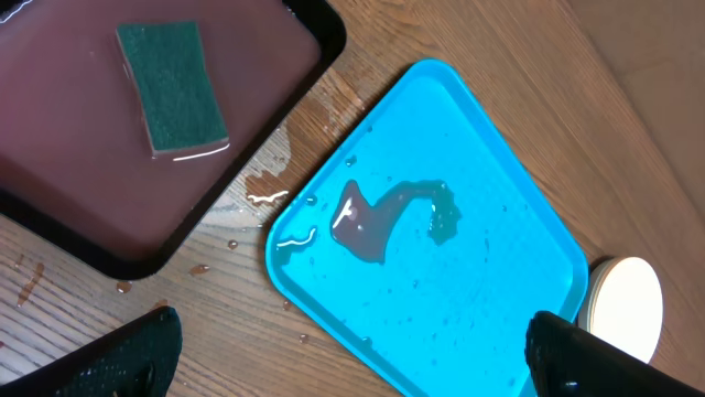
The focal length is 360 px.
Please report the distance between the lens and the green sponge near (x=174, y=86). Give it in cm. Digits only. 25.7
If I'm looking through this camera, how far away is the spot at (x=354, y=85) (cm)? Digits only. 36.2
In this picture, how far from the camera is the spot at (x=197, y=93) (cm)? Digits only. 26.4
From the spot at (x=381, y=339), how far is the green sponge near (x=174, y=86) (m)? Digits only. 0.297
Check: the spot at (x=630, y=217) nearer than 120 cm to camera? yep
